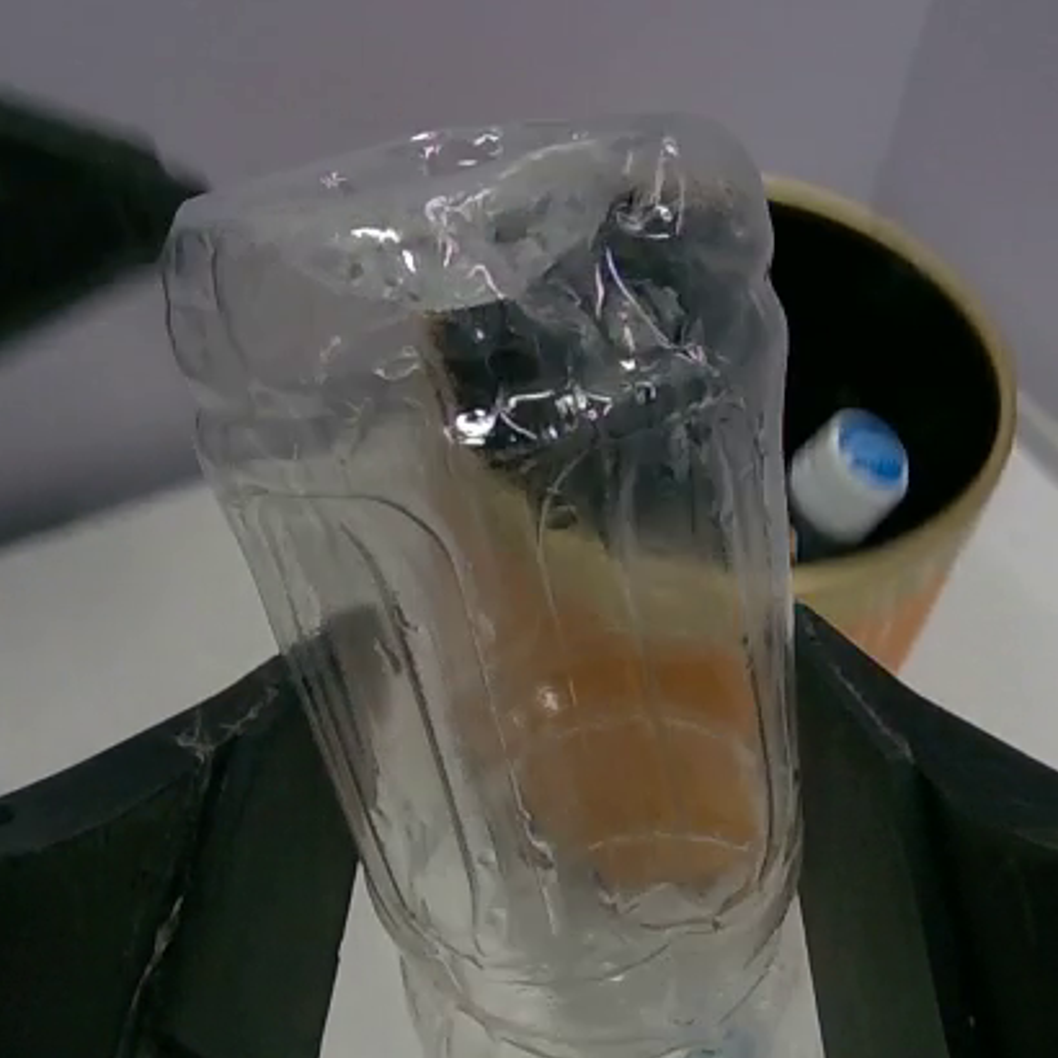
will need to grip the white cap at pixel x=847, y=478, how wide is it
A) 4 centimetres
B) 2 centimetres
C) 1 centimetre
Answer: A
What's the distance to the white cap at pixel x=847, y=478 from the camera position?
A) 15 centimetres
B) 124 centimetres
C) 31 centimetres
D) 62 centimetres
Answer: C
